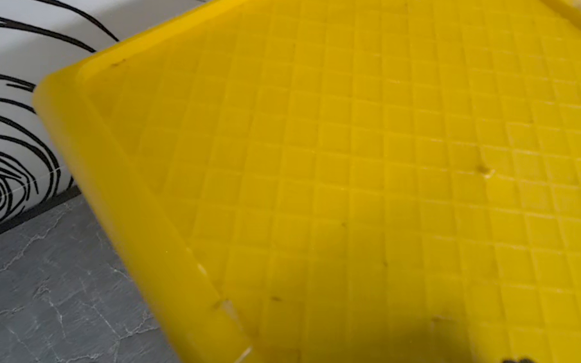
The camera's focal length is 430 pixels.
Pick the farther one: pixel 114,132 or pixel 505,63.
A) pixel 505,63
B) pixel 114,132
A)
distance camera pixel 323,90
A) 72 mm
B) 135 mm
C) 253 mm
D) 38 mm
B)
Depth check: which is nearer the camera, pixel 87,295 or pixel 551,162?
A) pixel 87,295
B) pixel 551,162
B)
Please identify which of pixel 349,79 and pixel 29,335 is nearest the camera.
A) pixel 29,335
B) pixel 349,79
B)
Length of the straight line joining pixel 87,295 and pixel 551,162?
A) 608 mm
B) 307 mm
B)
